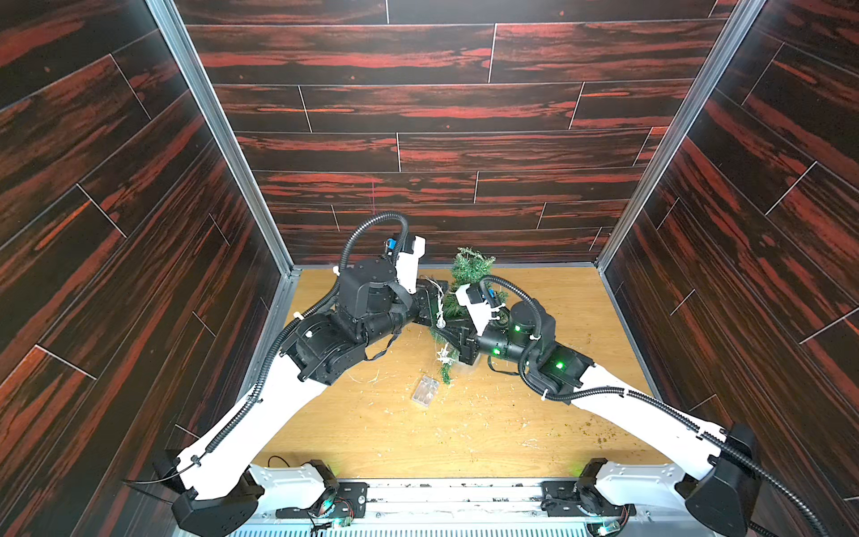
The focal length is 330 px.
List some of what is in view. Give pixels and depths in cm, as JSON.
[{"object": "clear battery box", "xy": [426, 390], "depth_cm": 91.2}]
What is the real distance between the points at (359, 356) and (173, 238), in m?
0.59
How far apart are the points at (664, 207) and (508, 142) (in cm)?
48.1
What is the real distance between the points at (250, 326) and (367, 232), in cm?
47.6
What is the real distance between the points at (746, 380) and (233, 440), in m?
0.94
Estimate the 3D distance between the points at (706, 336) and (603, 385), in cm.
49.1
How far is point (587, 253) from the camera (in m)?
1.22
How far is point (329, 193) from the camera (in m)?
0.99
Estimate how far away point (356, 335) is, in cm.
43.4
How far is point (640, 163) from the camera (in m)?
0.94
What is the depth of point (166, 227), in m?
0.70
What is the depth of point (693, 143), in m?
0.83
